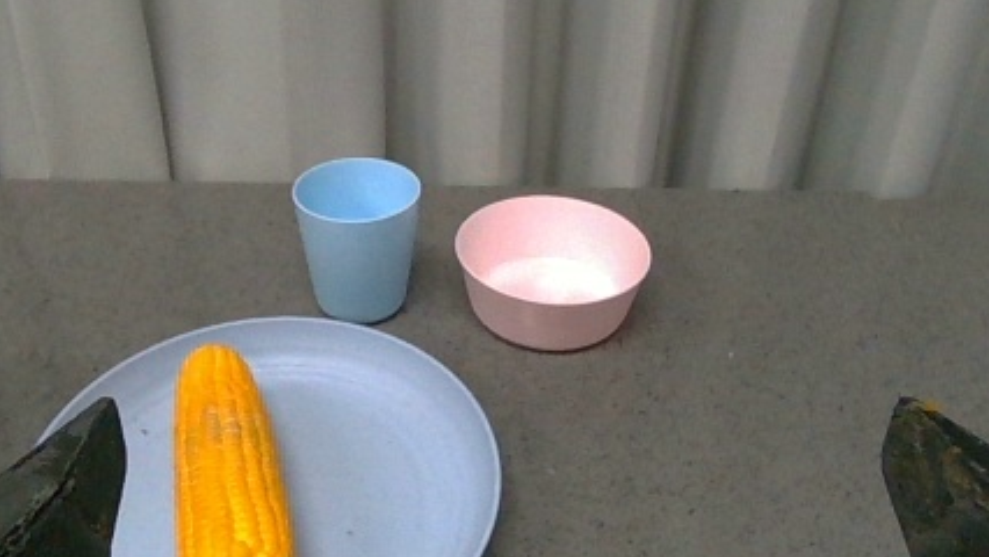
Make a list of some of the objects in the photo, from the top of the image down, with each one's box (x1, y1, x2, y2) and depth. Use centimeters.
1. blue cup: [293, 158, 420, 325]; 59.6 cm
2. pink bowl: [455, 195, 652, 350]; 61.7 cm

